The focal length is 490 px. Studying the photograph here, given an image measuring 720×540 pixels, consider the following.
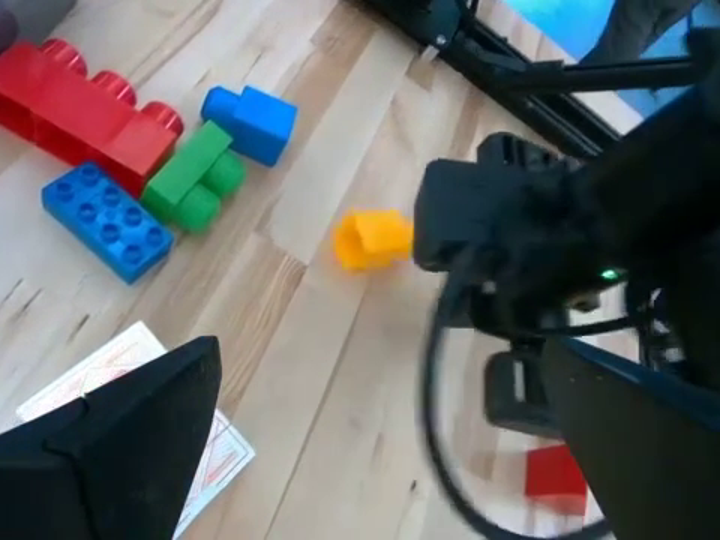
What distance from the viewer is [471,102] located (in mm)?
494

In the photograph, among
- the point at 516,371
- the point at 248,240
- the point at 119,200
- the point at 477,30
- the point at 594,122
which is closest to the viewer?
the point at 516,371

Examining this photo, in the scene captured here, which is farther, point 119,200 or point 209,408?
point 119,200

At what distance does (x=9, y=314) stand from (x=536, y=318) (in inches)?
10.35

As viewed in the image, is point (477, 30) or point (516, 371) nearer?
point (516, 371)

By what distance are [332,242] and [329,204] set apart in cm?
3.1

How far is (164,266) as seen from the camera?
0.28 metres

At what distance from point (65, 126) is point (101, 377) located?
0.14m

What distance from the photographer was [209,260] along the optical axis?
0.972 feet

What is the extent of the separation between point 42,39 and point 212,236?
0.537 feet

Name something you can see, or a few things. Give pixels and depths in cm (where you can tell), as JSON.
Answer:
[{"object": "red-and-white card", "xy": [114, 365]}, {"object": "yellow brick", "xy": [372, 237], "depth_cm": 32.8}]

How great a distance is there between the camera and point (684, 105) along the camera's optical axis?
0.589 ft

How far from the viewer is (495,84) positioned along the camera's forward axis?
19.80 inches

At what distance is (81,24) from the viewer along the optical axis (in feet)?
1.04

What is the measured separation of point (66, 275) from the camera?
0.833 ft

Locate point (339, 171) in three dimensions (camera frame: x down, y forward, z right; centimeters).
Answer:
(-7.5, 37.4, -1.6)

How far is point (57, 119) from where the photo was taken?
0.25 metres

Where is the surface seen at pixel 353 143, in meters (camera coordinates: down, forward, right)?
(-0.102, 0.394, -0.006)
